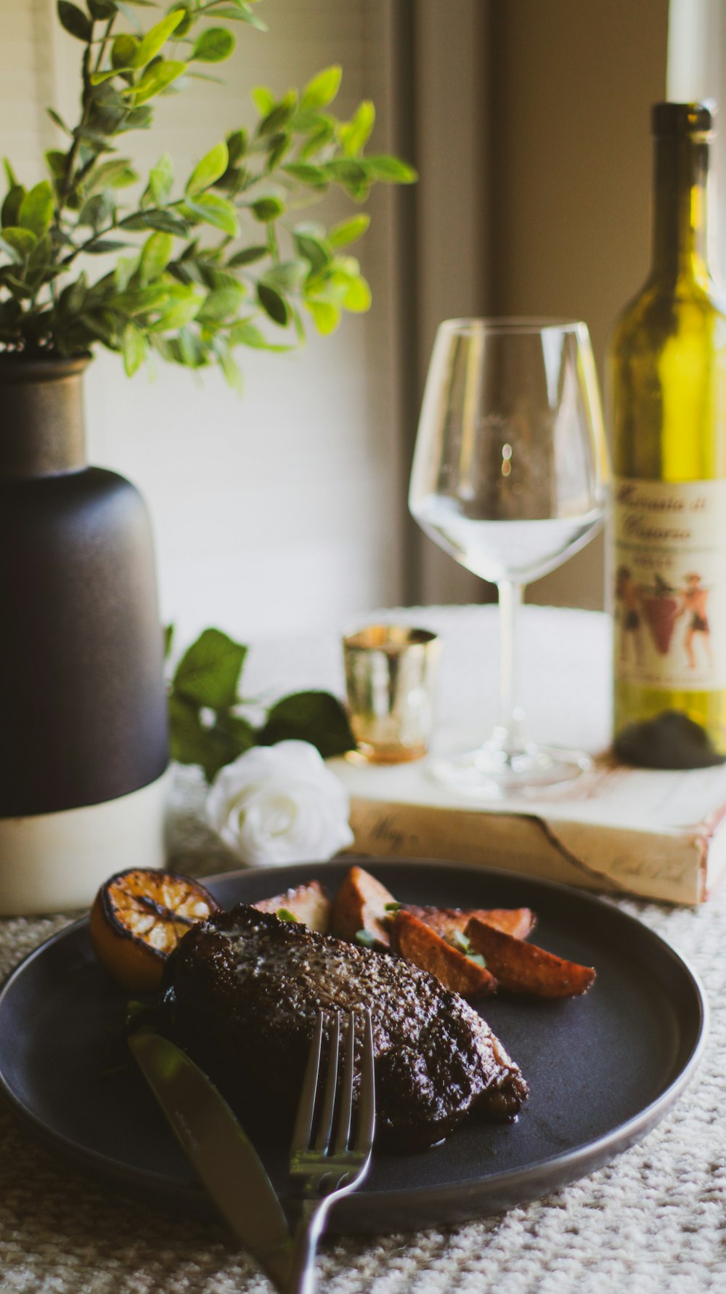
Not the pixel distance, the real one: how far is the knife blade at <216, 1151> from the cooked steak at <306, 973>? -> 74 mm
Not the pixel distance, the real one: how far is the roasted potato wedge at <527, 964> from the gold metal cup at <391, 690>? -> 231 mm
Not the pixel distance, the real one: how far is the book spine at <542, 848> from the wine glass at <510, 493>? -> 162 mm
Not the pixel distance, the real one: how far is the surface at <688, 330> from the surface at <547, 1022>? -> 349 mm
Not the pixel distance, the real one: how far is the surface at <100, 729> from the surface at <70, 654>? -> 35 mm
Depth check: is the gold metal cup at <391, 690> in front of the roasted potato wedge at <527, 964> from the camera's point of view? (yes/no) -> no
